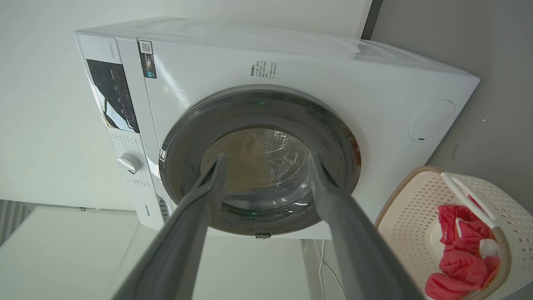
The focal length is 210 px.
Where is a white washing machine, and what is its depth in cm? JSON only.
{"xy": [267, 95], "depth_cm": 37.7}
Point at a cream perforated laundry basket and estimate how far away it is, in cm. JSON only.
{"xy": [432, 188], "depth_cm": 47.4}
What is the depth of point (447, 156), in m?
0.52
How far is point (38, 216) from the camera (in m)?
1.44
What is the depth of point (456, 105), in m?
0.46
